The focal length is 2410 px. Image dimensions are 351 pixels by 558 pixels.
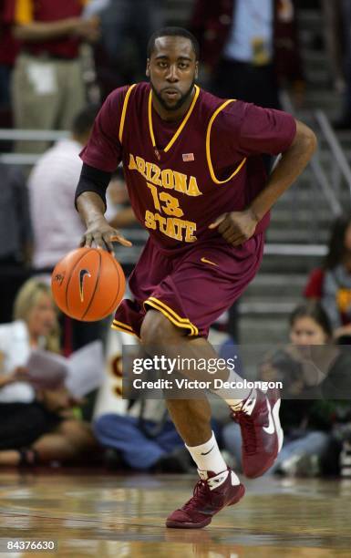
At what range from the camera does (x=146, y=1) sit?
23.5m

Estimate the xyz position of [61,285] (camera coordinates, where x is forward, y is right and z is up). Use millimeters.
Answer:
(10546, -499, -30)

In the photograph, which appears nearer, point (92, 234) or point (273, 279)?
point (92, 234)

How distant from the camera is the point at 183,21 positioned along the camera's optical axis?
86.6ft

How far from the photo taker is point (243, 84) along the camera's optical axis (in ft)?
69.3

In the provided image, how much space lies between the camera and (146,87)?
11.0 m

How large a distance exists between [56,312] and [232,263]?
7.12m

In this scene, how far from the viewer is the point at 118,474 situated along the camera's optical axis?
54.2 feet

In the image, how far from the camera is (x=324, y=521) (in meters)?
11.2

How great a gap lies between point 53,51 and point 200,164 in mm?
10236

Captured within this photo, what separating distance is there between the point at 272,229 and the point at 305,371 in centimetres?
650

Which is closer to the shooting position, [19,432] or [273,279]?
[19,432]

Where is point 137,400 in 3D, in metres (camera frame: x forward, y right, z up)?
(17.54, -0.28, -0.89)

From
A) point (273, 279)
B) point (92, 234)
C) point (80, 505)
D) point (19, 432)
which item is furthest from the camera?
point (273, 279)

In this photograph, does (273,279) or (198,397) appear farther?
(273,279)

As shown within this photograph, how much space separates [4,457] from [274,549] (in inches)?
317

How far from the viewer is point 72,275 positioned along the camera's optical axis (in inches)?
413

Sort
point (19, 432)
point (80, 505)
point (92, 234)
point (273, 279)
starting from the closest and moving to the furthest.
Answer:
point (92, 234), point (80, 505), point (19, 432), point (273, 279)

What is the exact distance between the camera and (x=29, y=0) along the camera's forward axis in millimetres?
20582

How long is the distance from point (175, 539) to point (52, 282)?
1.47 m

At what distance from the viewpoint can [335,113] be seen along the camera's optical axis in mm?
25551

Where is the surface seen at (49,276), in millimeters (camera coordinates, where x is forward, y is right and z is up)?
(17836, -932, 17)

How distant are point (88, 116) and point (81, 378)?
1.95m
